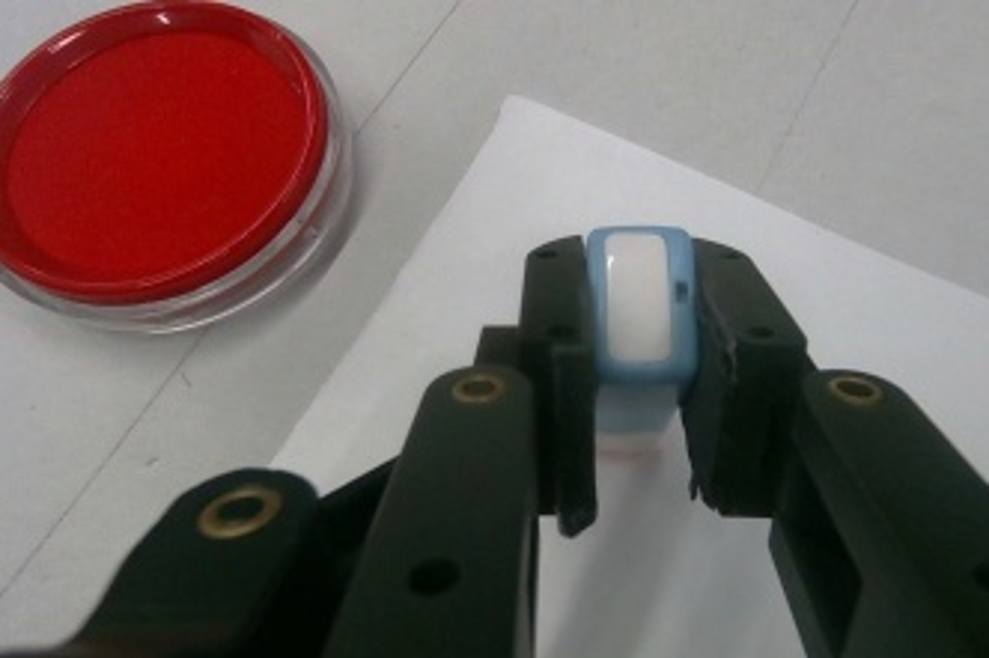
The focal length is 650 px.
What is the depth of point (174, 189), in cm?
13.6
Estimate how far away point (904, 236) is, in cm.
14.4
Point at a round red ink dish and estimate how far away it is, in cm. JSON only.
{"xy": [159, 147], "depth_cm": 13.9}
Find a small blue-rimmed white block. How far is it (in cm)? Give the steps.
Pixel: (641, 269)
Edge pixels: (639, 228), (650, 431)
Span in the image = sqrt((650 - 639)**2 + (431 - 228)**2) = 203 px
Real span ~ 3.4 cm
Depth = focal length * real span / span in the image = 650 * 3.4 / 203 = 10.9 cm
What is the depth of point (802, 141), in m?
0.152
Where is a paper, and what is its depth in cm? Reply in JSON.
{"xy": [668, 632], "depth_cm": 11.9}
